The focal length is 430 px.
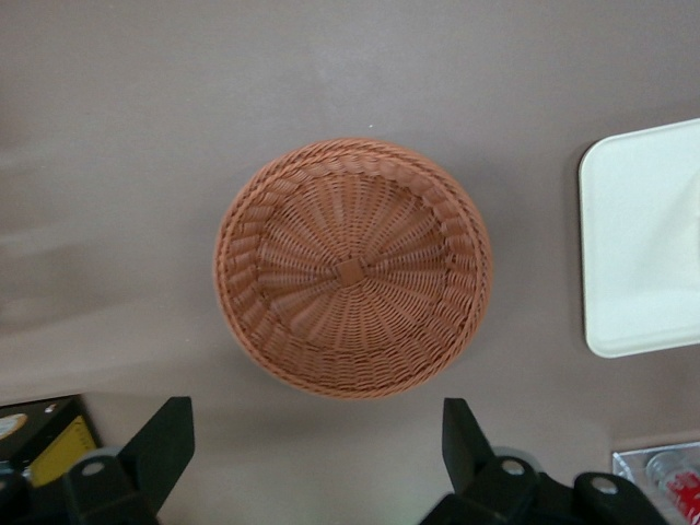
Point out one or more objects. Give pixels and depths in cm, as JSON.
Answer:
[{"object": "tray", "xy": [645, 242], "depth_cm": 48.1}]

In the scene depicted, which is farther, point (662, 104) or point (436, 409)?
point (436, 409)

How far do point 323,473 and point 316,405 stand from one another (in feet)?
0.374

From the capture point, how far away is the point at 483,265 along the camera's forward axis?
17.14 inches

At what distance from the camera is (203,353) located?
54.3 cm

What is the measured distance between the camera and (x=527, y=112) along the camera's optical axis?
443 millimetres

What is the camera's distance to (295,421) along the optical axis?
0.572 m

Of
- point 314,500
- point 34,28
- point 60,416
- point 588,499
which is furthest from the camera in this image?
point 314,500

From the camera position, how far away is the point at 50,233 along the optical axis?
497 mm

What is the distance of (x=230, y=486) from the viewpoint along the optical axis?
0.610 metres

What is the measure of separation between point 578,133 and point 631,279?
7.29 inches

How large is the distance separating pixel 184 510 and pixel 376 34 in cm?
68.6

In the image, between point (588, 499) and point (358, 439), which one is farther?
point (358, 439)

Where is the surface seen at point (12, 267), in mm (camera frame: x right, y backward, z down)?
(-413, -512, -1)

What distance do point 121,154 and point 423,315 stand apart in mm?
387

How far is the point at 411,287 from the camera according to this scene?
0.494 metres

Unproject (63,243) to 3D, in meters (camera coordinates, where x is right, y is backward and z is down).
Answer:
(-0.343, -0.501, -0.030)

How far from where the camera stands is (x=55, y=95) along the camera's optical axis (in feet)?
1.472
